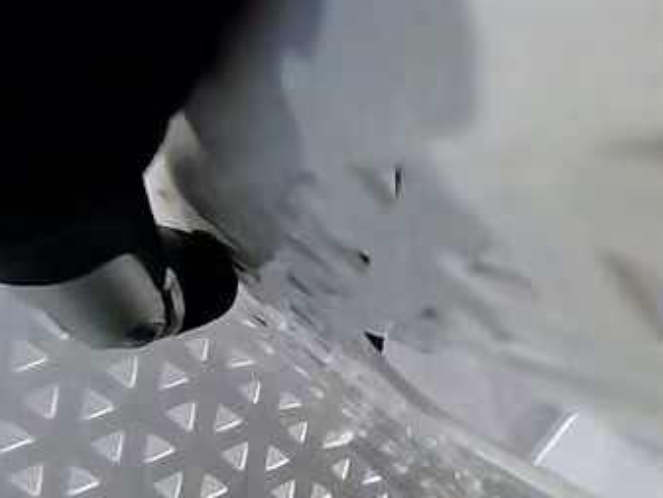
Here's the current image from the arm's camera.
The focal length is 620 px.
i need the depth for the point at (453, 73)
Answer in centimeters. Roughly 4.9 cm from the viewpoint.
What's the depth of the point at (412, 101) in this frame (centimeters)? The depth is 5.4 cm.
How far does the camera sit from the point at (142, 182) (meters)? Looks like 0.068 m.
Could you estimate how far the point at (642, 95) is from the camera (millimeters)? Around 40 mm.
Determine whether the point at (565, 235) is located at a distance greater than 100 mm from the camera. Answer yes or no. No.
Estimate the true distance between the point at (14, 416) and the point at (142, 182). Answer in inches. Roughly 3.6 in.
